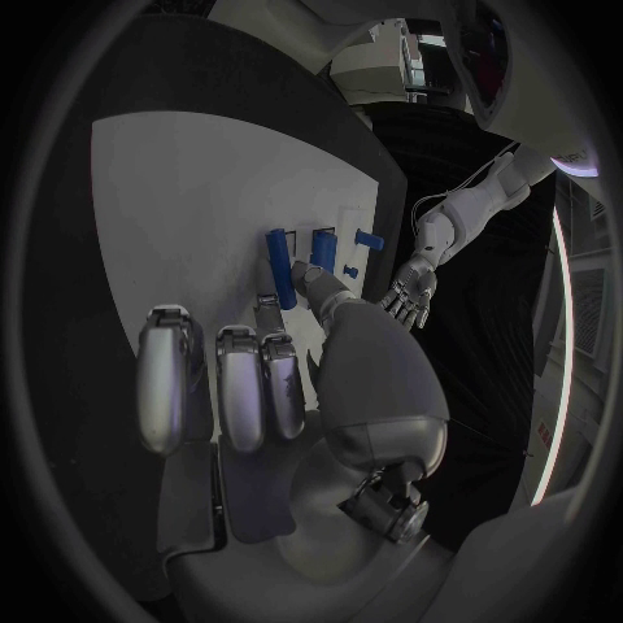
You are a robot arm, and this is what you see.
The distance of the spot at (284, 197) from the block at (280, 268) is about 5 cm.
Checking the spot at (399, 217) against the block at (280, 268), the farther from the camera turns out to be the spot at (399, 217).
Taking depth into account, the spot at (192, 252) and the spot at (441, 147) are 159 cm apart.
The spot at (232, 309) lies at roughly 13 cm from the camera.
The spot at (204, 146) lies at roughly 7 cm from the camera.
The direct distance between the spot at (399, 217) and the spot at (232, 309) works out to 63 cm.
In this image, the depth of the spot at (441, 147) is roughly 83 cm.
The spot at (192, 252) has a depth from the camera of 9 cm.
